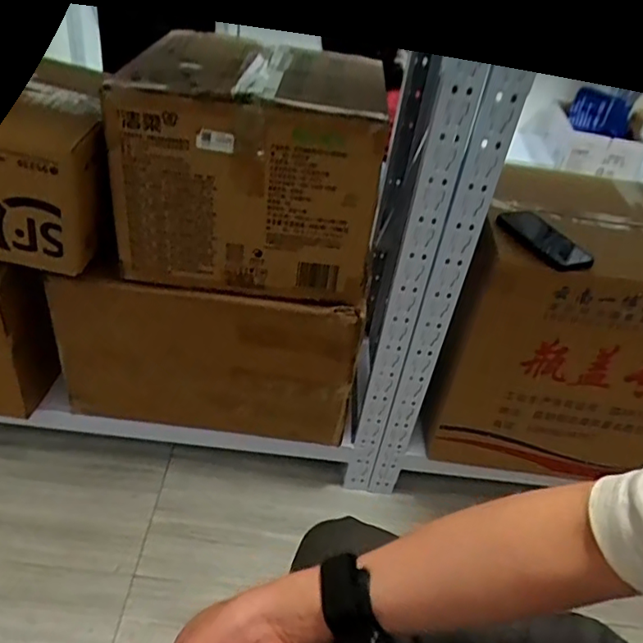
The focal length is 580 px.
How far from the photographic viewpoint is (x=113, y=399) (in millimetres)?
1075

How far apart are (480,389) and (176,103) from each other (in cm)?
65.9

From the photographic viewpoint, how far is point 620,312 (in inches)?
34.21

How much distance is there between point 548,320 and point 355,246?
322 millimetres

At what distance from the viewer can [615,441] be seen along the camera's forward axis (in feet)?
3.34

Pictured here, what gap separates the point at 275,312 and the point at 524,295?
15.04 inches

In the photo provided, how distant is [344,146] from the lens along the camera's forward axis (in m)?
0.78

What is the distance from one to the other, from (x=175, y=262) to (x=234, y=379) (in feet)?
0.81

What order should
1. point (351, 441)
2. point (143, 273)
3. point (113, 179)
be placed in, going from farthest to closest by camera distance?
1. point (351, 441)
2. point (143, 273)
3. point (113, 179)

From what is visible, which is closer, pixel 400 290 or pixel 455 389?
pixel 400 290

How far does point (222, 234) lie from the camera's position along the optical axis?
865mm

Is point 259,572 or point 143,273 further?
point 259,572

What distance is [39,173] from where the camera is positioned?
30.42 inches

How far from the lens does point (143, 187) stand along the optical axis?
0.82m

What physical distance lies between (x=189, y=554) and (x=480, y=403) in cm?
59.2

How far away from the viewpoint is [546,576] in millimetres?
371

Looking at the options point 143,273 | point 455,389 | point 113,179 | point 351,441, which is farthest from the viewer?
point 351,441

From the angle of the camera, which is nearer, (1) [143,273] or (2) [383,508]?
(1) [143,273]

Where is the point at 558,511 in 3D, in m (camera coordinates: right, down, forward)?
(0.150, 0.121, 0.369)

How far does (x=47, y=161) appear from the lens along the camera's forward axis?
762mm

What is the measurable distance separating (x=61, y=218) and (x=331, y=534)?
56.0 centimetres

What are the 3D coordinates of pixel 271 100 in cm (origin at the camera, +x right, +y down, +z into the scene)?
(-6.8, -29.7, 77.9)

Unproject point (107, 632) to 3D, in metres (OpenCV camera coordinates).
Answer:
(-0.345, 0.501, 0.934)
